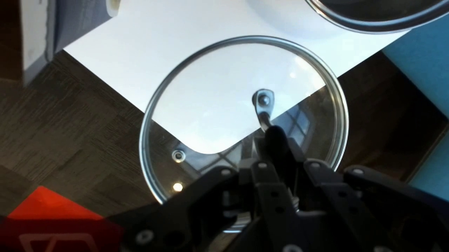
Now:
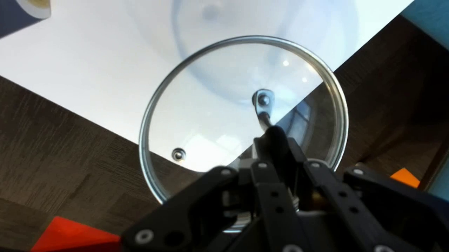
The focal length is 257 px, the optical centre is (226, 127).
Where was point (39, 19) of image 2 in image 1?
[111, 17]
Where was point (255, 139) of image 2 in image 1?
moved
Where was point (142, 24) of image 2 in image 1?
[181, 32]
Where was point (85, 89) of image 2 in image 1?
[126, 72]
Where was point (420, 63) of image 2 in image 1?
[401, 97]
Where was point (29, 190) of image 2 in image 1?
[19, 156]
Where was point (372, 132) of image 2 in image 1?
[350, 152]
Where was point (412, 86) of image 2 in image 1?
[391, 116]
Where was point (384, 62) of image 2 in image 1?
[369, 91]
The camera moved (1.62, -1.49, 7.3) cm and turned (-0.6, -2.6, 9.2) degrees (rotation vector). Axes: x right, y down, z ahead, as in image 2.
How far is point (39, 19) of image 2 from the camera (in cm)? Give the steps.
In image 1: (111, 17)
Lens distortion: small
Corrected for the turn = (111, 17) rotated by (0.6, 2.6, -9.2) degrees = (108, 35)
Parallax in x = 108 - 39 = 69 px
Pixels from centre = 108 - 226 = -118 px
Depth = (focal length · move right - pixels from centre · move ahead) / parallax = (257 · 1.62 - (-118) · 7.3) / 69 = (416.34 - (-861.4)) / 69 = 1277.74 / 69 = 18.5 cm
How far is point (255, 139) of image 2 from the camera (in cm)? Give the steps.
In image 1: it moved, so can't triangulate
Depth ≈ 16.4 cm
